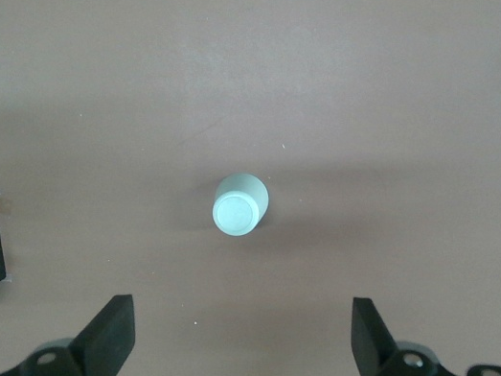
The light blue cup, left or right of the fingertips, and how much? 2.1 centimeters left
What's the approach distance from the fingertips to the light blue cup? 28.0 centimeters
